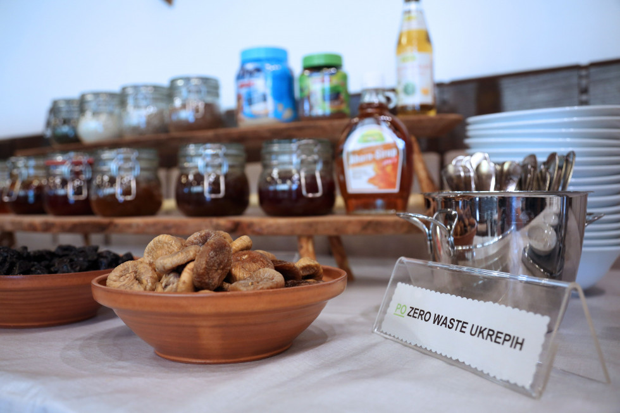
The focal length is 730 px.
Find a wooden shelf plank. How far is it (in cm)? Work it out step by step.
Location: (259, 135)
Edge pixels: (16, 151), (462, 119)
Size in pixels = √((462 − 16)² + (151 − 119)²) = 447 px
Actual size ≈ 69.5 cm
Depth = focal length × actual size / size in pixels = 730 × 69.5 / 447 = 113.5 cm
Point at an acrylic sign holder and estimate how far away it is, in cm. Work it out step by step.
Location: (487, 322)
Edge pixels: (384, 297), (599, 348)
Size in pixels = √((599 − 384)² + (348 − 297)²) = 221 px
Actual size ≈ 19.1 cm
Depth = focal length × actual size / size in pixels = 730 × 19.1 / 221 = 63.1 cm
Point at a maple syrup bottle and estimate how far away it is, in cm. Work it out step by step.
Location: (374, 155)
Edge pixels: (374, 73), (376, 212)
Size in pixels = √((376 − 374)² + (212 − 73)²) = 139 px
Actual size ≈ 18.8 cm
Depth = focal length × actual size / size in pixels = 730 × 18.8 / 139 = 98.7 cm
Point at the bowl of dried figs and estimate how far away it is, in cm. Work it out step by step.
Location: (217, 298)
Edge pixels: (93, 294), (338, 294)
Size in pixels = 338 − 93 = 245 px
Actual size ≈ 21.2 cm
Depth = focal length × actual size / size in pixels = 730 × 21.2 / 245 = 63.2 cm
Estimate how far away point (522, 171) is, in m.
0.798
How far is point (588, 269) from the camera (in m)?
0.887
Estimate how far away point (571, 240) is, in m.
0.689
